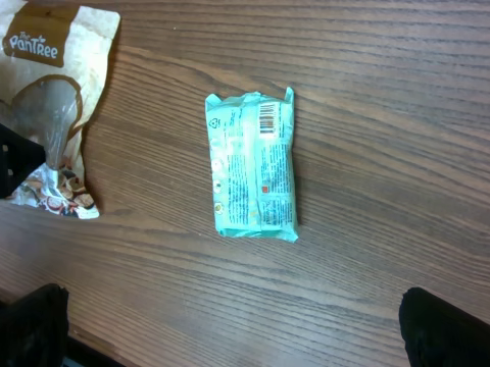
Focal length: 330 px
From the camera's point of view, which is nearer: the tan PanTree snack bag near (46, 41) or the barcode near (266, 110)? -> the barcode
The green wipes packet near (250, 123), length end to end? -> roughly 125 mm
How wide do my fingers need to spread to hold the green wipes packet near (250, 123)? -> roughly 70 mm
